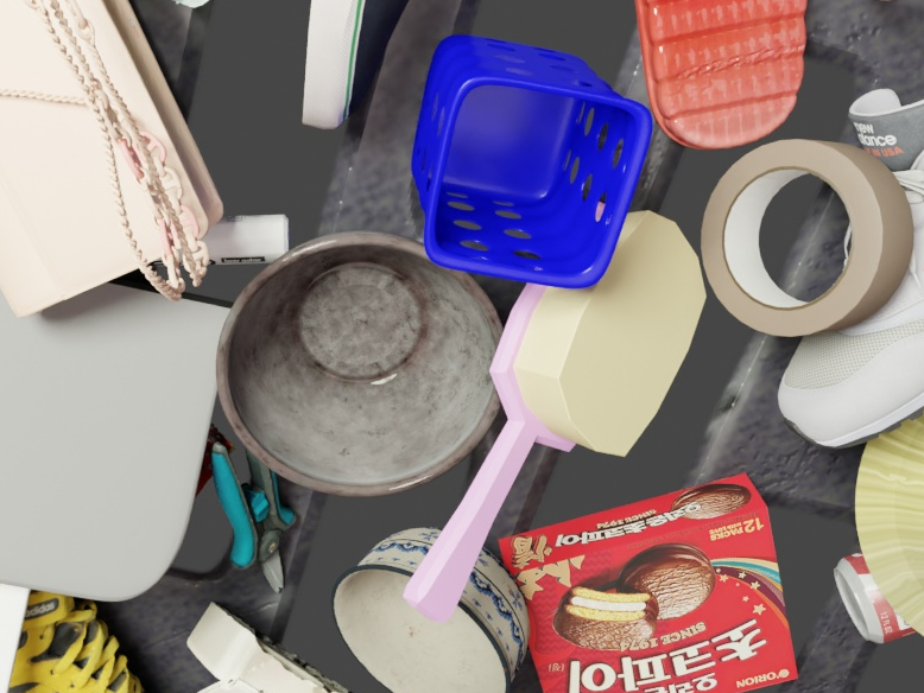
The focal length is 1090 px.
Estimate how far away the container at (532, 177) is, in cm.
50.3
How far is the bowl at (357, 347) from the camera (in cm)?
56.9
